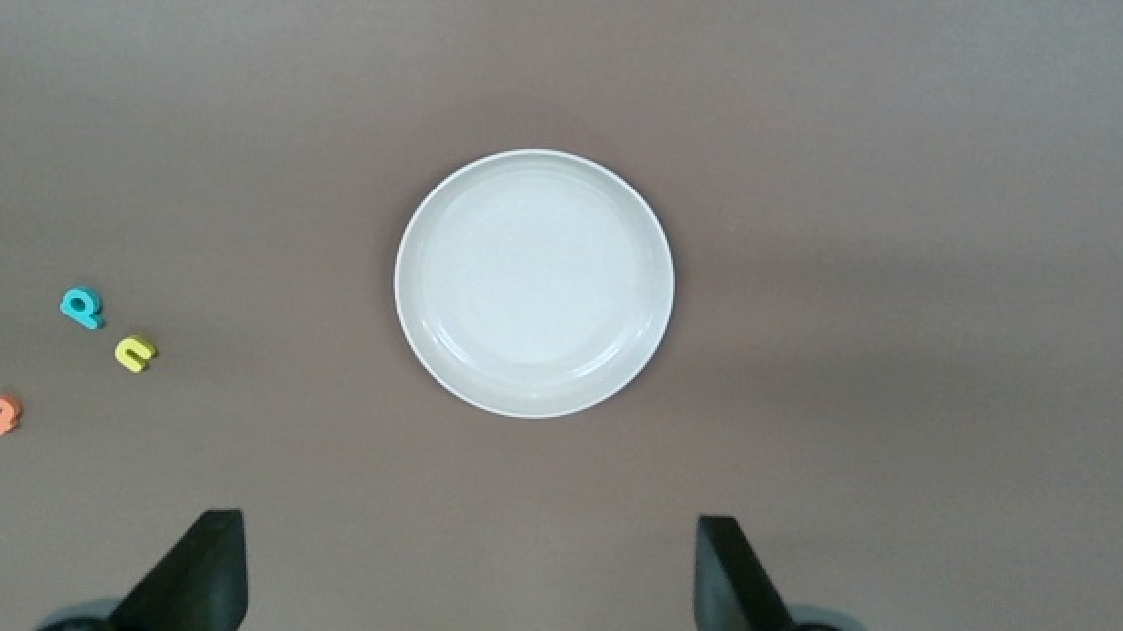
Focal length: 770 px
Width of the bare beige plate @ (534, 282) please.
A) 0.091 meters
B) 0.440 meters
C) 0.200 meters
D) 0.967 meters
C) 0.200 meters
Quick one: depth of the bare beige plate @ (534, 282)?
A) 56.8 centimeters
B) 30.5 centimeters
A) 56.8 centimeters
